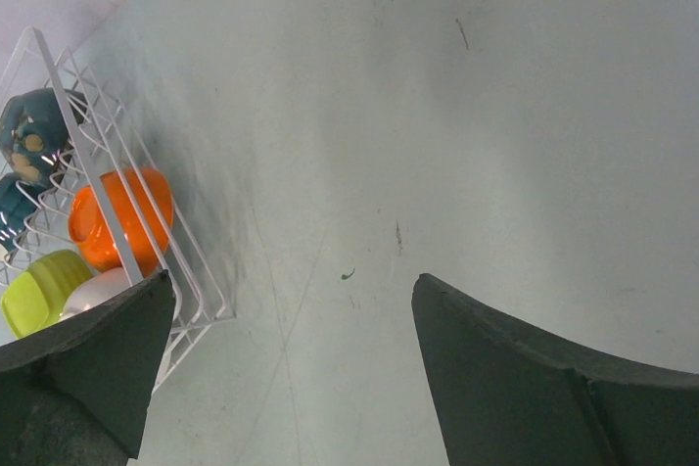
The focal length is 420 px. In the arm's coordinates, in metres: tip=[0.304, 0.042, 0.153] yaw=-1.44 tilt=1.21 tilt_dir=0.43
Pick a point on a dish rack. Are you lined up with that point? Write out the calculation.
Dish rack: pixel (99, 186)
Going straight down, the gripper lands at: (438, 301)
Offset right in the picture ≈ -0.225 m
Offset up in the picture ≈ 0.093 m
Picture right, in the arm's axes = (cos(yaw), sin(yaw)) = (cos(-1.44), sin(-1.44)) = (0.130, -0.991)
Picture up, in the arm's axes = (-sin(yaw), cos(yaw)) = (0.991, 0.130)
Move = offset right × picture right + offset up × picture up = -0.225 × (0.130, -0.991) + 0.093 × (0.991, 0.130) = (0.063, 0.235) m
Target = tip + move = (0.304, 0.042) + (0.063, 0.235) = (0.367, 0.277) m
Distance to move = √(0.063² + 0.235²) = 0.243 m
Lined up (within 0.02 m)? 0.243 ≥ 0.02, so no
